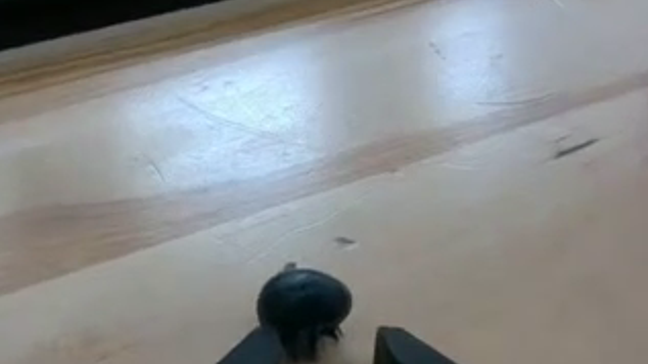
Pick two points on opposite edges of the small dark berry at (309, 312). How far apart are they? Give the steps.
Actual size ≈ 1.5 cm
Edge pixels: (276, 273), (331, 339)
Size in the image = √((331 - 276)² + (339 - 273)²) = 86 px
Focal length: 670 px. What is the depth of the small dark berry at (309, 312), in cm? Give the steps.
Distance = focal length · actual size / size in the image = 670 · 1.5 / 86 = 11.7 cm
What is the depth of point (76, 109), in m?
0.172
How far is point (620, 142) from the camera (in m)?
0.157
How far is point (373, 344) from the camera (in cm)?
11.7
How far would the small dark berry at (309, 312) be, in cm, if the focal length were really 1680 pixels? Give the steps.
Distance = focal length · actual size / size in the image = 1680 · 1.5 / 86 = 29.3 cm
